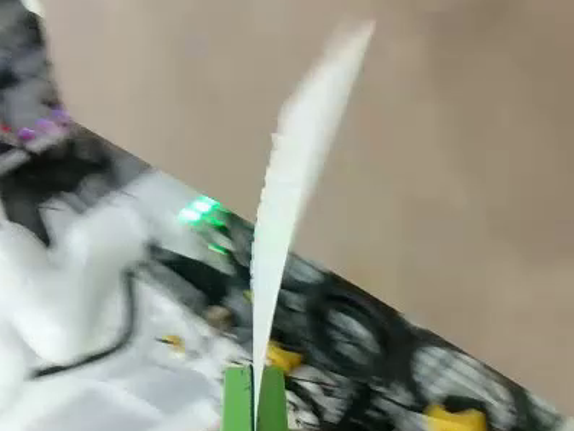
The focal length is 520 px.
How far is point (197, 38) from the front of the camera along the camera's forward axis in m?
0.480

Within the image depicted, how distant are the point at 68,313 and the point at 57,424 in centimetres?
47.1

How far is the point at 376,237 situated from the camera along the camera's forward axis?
1.480 ft

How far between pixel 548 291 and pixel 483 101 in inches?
5.70

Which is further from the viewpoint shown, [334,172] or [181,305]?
[181,305]

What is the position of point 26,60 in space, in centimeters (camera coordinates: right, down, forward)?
(-120.1, -74.9, 217.6)

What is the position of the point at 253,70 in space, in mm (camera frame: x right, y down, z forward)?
(-29, -128, 449)

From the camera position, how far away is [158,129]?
2.055 feet

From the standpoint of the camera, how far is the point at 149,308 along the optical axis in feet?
4.210

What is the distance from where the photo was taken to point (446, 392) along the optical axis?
716 mm

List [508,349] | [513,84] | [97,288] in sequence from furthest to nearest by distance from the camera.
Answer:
[97,288] > [508,349] > [513,84]

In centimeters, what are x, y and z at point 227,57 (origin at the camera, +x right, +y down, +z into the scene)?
(-5.4, -14.5, 46.5)

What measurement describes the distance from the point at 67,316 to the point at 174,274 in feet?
1.317

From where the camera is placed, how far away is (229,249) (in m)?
0.866

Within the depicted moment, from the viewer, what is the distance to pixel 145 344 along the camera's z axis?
1.212 meters

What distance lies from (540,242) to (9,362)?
0.751m

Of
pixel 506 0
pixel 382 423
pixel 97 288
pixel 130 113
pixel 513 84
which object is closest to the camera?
pixel 506 0

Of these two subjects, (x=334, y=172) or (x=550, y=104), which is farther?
(x=334, y=172)

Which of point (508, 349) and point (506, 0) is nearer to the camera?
point (506, 0)

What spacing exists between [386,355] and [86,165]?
2.697m

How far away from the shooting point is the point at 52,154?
2.865m

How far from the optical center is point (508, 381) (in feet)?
1.981

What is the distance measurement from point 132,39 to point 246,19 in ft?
0.669
